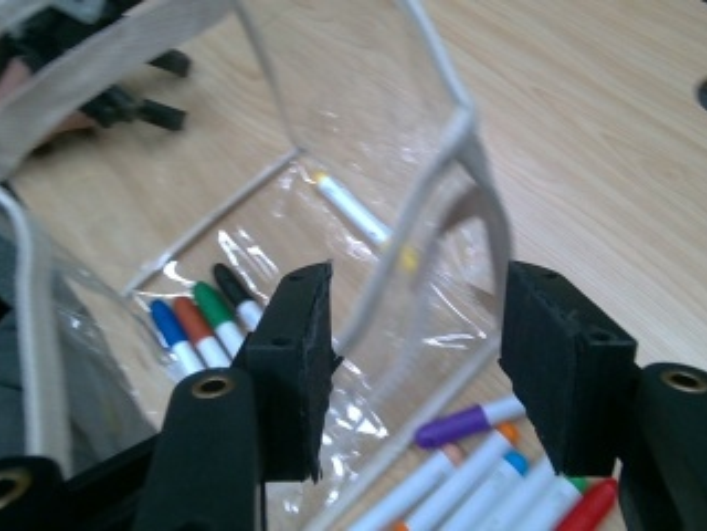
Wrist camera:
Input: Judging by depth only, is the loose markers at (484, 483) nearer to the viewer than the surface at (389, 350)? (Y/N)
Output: Y.
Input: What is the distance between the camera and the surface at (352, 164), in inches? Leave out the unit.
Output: 16.3
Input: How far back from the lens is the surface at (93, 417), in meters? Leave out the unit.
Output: 0.363
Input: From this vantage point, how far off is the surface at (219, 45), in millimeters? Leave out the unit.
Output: 512
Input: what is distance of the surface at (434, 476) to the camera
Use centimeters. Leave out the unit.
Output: 28.8
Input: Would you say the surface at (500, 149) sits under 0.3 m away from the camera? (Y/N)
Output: N.
